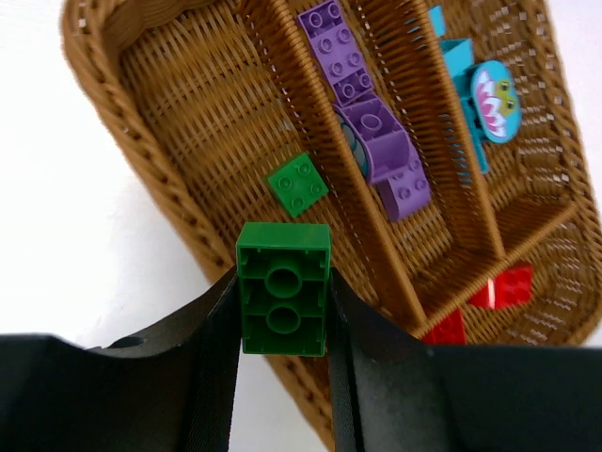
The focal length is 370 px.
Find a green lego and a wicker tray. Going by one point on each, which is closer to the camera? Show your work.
Green lego: at (283, 258), depth ≈ 12.6 cm
Wicker tray: at (208, 89), depth ≈ 22.7 cm
Compare the depths: 12.6 < 22.7
Closer to the camera: green lego
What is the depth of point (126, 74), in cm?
20.8
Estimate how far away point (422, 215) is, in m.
0.305
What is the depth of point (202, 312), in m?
0.095
